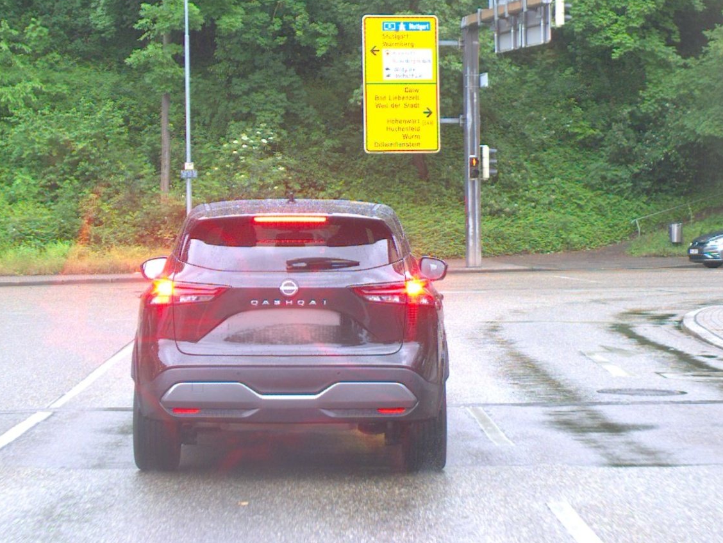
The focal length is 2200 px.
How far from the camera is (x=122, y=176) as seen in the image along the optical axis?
6050 centimetres

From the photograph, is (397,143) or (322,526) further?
(397,143)

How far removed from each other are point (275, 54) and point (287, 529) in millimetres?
53538

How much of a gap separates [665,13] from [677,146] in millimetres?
3899

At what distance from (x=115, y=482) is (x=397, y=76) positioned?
4464cm

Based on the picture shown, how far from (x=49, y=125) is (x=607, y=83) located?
17.9m

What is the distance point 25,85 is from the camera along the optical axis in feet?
209

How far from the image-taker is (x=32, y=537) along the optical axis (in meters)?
10.5

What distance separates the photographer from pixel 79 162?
6056 centimetres

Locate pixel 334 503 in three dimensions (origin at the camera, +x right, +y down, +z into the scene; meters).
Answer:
(-0.14, 1.23, 11.76)

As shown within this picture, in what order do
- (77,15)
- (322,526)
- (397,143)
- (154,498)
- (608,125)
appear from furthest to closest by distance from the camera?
1. (77,15)
2. (608,125)
3. (397,143)
4. (154,498)
5. (322,526)

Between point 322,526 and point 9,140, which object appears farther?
point 9,140

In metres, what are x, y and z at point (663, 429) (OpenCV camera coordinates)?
(2.17, 1.13, 15.82)

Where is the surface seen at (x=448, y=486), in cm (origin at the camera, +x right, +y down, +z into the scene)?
(49, 120, 1245)

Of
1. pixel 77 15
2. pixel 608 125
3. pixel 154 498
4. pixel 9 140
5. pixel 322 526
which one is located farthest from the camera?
pixel 77 15

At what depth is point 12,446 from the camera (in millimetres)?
14493

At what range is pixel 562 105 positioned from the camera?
67258 mm

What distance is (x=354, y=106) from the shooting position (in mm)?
65420

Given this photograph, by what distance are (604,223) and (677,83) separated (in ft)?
16.6

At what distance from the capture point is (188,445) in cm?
1213

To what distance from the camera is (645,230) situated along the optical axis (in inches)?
2507

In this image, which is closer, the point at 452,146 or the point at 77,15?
the point at 452,146

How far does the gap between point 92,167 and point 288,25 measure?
6.70 meters
